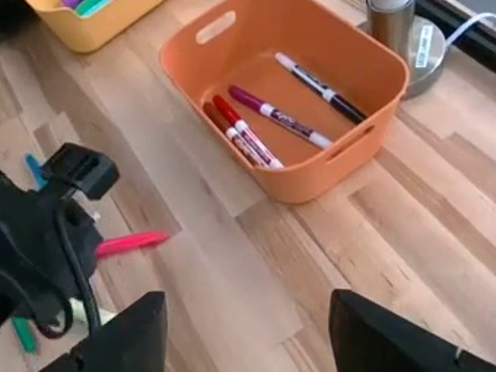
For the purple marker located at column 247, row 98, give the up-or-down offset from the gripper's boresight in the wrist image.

up by 1.0 cm

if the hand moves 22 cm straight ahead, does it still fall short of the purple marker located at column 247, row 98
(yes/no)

yes

